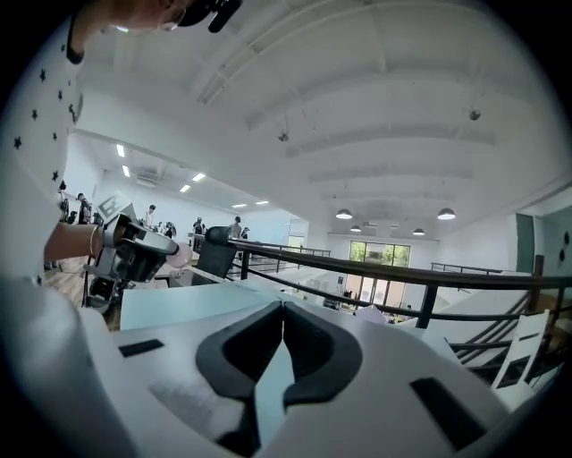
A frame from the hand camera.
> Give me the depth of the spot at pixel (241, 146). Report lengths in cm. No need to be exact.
261 centimetres
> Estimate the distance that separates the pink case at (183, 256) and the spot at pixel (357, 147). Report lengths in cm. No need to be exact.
399 centimetres
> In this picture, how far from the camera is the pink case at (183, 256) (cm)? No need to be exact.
21 centimetres
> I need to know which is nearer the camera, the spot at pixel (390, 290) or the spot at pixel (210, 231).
The spot at pixel (210, 231)
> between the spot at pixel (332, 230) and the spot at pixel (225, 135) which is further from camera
The spot at pixel (332, 230)
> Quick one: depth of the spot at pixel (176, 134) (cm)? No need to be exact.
156 centimetres
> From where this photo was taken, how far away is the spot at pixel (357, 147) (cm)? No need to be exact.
285 centimetres
